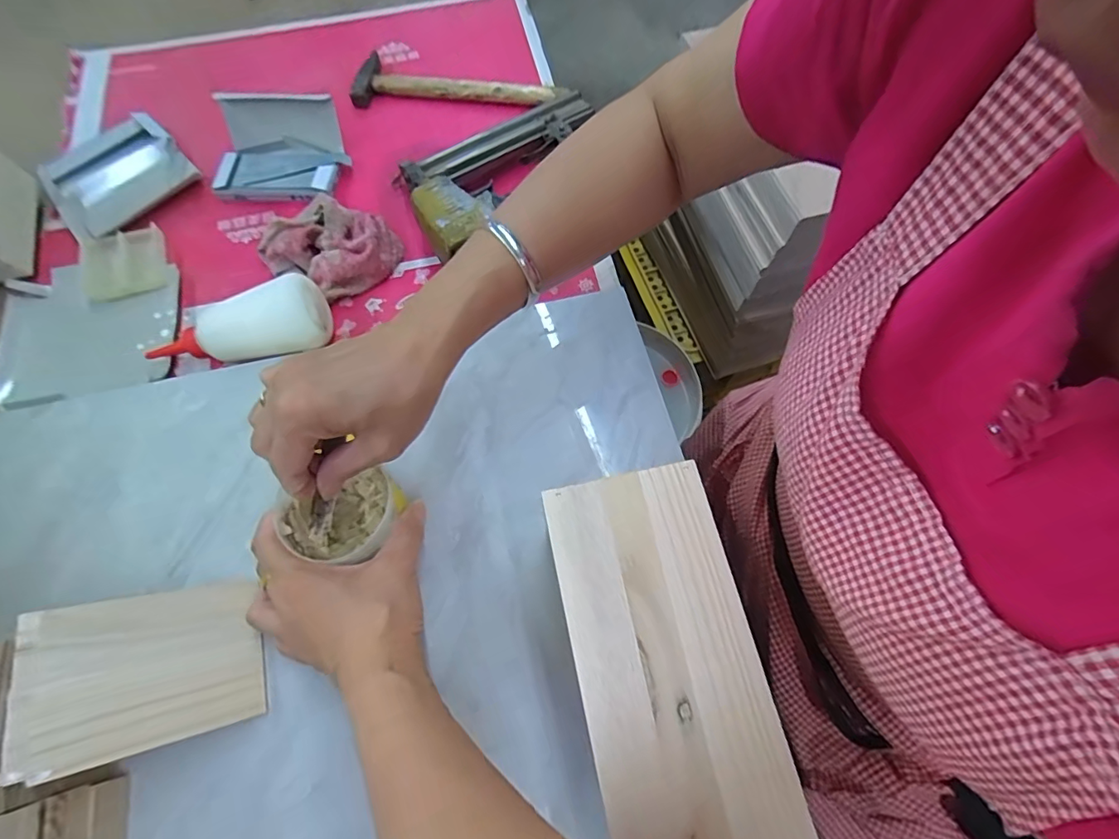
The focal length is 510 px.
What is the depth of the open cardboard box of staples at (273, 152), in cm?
52.8
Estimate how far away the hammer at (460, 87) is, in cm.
57.2
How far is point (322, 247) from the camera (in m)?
0.47
